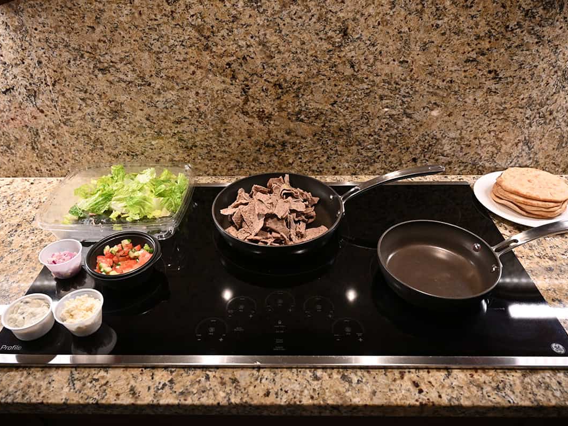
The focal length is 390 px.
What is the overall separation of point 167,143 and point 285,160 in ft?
1.33

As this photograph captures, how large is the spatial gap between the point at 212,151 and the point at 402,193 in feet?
2.19

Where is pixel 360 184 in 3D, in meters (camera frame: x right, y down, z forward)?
(0.23, -0.09, 1.21)

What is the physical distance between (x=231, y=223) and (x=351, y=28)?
65 centimetres

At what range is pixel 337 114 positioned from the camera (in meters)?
1.26

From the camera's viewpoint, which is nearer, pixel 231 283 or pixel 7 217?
pixel 231 283

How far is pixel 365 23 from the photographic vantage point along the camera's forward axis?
3.62 feet

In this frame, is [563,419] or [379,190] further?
[379,190]

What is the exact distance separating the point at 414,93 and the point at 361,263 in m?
0.56

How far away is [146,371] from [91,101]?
882 millimetres

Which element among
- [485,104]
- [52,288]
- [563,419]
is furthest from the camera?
[485,104]

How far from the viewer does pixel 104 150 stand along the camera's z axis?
1360mm

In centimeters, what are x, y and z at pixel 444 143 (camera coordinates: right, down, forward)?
(53, -23, 131)

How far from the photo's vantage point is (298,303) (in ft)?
3.14

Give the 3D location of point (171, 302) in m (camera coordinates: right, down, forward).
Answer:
(-0.28, 0.22, 0.97)

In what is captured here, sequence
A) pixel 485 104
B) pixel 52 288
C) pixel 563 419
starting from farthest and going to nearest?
1. pixel 485 104
2. pixel 52 288
3. pixel 563 419

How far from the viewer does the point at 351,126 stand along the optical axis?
1.29 m

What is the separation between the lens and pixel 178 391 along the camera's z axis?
30.5 inches

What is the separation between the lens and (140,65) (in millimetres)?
1185

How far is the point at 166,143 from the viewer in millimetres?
1334

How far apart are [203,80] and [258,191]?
0.38m

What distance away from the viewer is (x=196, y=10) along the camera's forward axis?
3.59ft
